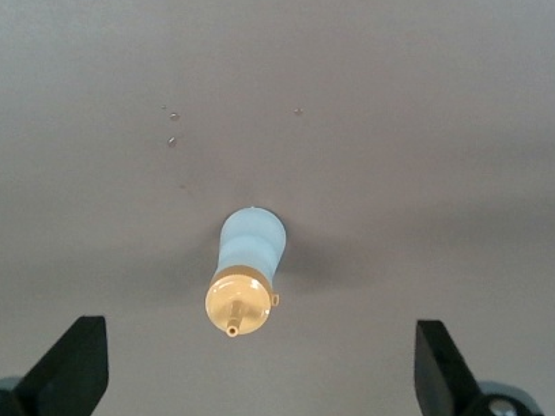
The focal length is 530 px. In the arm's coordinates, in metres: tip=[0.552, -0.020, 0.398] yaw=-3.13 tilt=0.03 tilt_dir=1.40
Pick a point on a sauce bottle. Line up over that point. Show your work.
Sauce bottle: pixel (248, 275)
Going straight down, the gripper lands at: (288, 140)
Offset right in the image: about -0.031 m
Offset up in the image: about -0.088 m
Image right, in the arm's axes = (cos(yaw), sin(yaw)) = (cos(-3.13), sin(-3.13)) = (-1.000, -0.012)
Image up, in the arm's axes = (-sin(yaw), cos(yaw)) = (0.012, -1.000)
Move = offset right * image right + offset up * image up = -0.031 * (-1.000, -0.012) + (-0.088) * (0.012, -1.000) = (0.030, 0.088) m
New position = tip + move = (0.552, -0.020) + (0.030, 0.088) = (0.582, 0.068) m
Distance to move = sqrt(0.030^2 + 0.088^2) = 0.093 m
Already lined up (within 0.02 m)? 0.093 >= 0.02, so no
